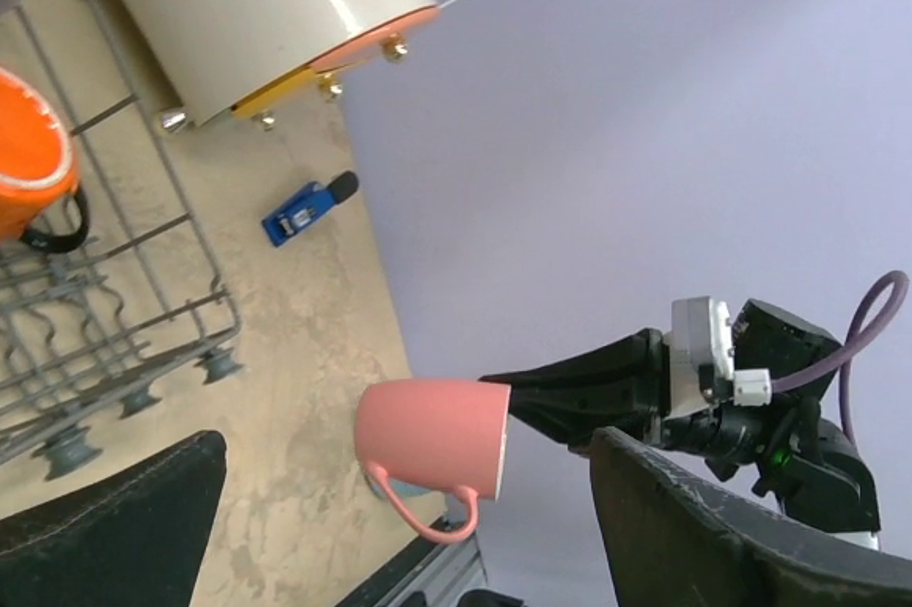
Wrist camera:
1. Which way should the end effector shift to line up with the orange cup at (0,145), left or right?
From what I can see, left.
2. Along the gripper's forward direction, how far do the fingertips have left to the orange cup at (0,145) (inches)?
About 7.7 in along the axis.
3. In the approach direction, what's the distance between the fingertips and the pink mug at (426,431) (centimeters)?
Looks like 15.0 cm.
